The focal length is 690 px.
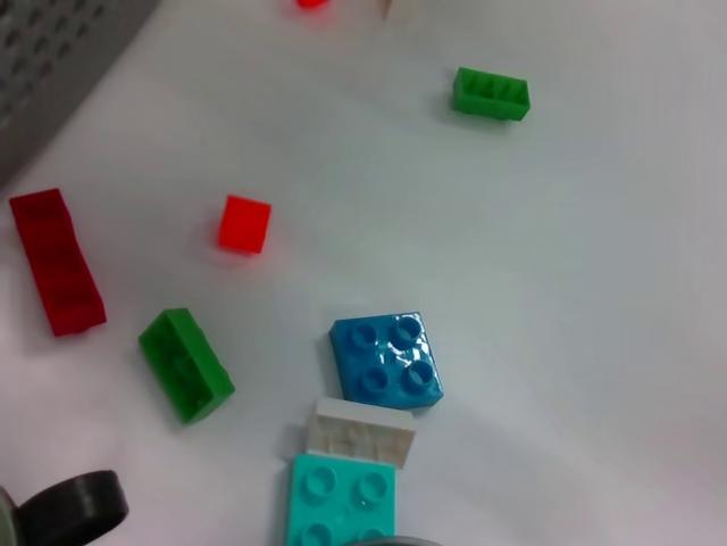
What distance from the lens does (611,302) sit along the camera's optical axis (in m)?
0.28

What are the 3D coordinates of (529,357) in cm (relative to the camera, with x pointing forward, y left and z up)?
(25.5, -6.4, -2.9)

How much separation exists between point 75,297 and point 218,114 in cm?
9.8

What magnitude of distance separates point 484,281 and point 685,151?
0.461 ft

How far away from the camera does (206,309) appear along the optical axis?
0.23 m

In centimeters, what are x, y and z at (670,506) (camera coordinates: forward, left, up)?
(24.0, -10.8, -7.9)

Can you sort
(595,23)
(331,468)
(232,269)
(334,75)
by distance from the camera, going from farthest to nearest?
1. (595,23)
2. (334,75)
3. (232,269)
4. (331,468)

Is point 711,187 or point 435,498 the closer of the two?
point 435,498

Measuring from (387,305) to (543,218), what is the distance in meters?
0.08

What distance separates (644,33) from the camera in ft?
1.22

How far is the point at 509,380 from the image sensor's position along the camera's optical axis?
0.25m

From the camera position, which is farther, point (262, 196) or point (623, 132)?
point (623, 132)

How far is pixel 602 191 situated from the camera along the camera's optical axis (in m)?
0.30

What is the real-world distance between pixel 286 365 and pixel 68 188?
9.8 centimetres

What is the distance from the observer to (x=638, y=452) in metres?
0.25

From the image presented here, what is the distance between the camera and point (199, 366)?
204 mm

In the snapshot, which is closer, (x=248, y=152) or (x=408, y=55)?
(x=248, y=152)

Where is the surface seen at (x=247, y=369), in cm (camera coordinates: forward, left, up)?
(22.6, 3.6, -3.0)

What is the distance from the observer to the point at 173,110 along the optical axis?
0.27m

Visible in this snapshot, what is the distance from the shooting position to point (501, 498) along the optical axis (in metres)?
0.23

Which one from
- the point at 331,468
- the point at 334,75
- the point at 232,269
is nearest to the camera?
the point at 331,468

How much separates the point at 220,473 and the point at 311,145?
5.23 inches

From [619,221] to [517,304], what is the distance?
0.07 meters
